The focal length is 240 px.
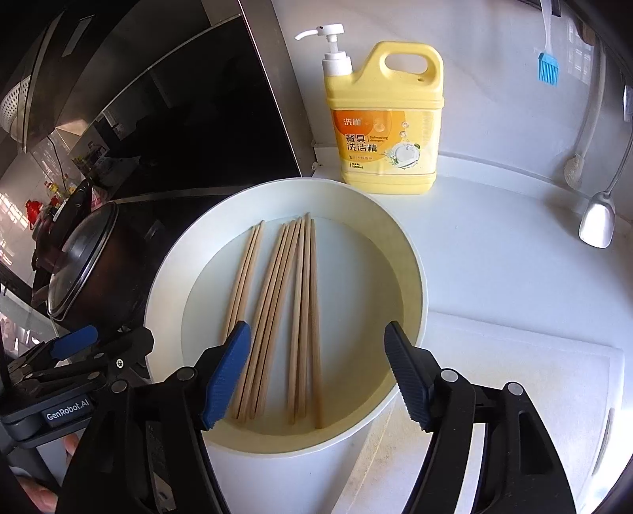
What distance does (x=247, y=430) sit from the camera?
0.19m

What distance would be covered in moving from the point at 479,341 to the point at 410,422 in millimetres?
107

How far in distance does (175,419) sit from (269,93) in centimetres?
33.0

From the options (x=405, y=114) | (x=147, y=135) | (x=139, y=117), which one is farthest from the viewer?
(x=147, y=135)

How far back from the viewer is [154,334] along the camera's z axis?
0.722ft

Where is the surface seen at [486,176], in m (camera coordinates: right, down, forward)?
(0.276, -0.153, 0.306)

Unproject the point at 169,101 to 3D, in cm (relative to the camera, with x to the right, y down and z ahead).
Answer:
(-24.2, -27.5, 27.0)

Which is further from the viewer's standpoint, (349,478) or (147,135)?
(147,135)

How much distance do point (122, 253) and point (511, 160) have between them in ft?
1.90

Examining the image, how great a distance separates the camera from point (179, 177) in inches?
17.45

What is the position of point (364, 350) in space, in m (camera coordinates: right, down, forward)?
(0.043, 0.076, 0.217)

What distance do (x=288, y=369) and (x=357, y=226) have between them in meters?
0.18

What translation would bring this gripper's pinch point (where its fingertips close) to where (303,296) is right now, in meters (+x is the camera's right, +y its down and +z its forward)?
(-0.016, -0.009, 0.127)

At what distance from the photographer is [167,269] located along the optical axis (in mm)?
260

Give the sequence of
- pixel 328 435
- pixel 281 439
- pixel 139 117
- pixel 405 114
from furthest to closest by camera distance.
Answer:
1. pixel 139 117
2. pixel 405 114
3. pixel 281 439
4. pixel 328 435

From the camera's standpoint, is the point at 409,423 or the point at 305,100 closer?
the point at 409,423

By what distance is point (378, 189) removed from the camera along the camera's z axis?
0.33m

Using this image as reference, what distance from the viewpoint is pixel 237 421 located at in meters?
0.20

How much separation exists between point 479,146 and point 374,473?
44.5cm

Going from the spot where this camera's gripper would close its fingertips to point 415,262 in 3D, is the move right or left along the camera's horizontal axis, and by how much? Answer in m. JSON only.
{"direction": "right", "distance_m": 0.080}

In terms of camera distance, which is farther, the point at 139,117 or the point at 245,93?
the point at 139,117

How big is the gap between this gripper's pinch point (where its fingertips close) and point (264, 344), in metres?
0.13

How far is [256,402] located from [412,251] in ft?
0.66

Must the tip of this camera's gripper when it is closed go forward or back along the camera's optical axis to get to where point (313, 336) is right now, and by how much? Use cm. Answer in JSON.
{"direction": "forward", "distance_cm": 10.3}

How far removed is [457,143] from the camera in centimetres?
29.6

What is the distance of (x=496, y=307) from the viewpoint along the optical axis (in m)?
0.22

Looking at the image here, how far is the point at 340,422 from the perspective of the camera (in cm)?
18.2
